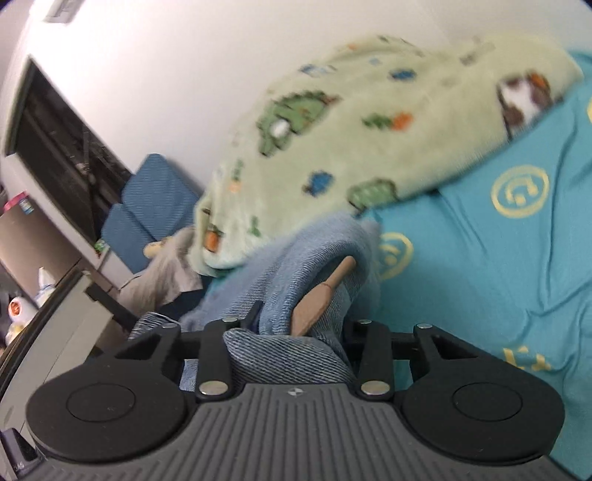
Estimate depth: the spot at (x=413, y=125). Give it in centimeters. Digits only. 34.4
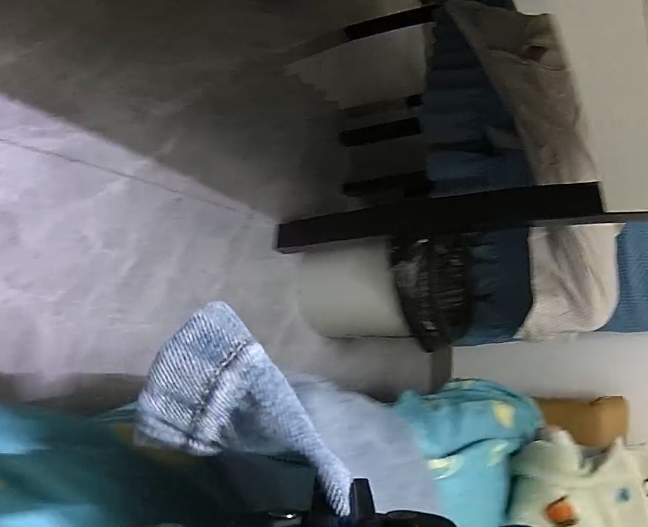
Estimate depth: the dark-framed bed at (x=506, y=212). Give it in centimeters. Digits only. 68.6
